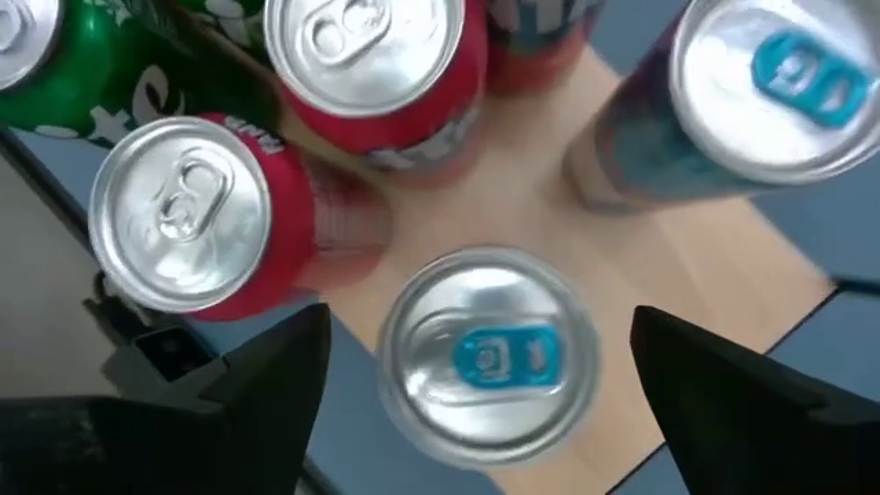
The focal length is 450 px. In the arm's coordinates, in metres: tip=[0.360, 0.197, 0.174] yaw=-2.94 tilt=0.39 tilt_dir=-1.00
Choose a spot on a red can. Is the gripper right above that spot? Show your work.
Red can: at (234, 227)
Spot straight below the gripper: (489, 323)
Offset right in the picture ≈ -0.071 m
Offset up in the picture ≈ 0.024 m
Picture right, in the arm's axes = (cos(yaw), sin(yaw)) = (cos(-2.94), sin(-2.94)) = (-0.980, -0.200)
Picture up, in the arm's axes = (-sin(yaw), cos(yaw)) = (0.200, -0.980)
Move = offset right × picture right + offset up × picture up = -0.071 × (-0.980, -0.200) + 0.024 × (0.200, -0.980) = (0.074, -0.009) m
Goal = tip + move = (0.360, 0.197) + (0.074, -0.009) = (0.434, 0.188) m
Length of the move = √(0.074² + (-0.009)²) = 0.075 m
Lined up (within 0.02 m)? 0.075 ≥ 0.02, so no
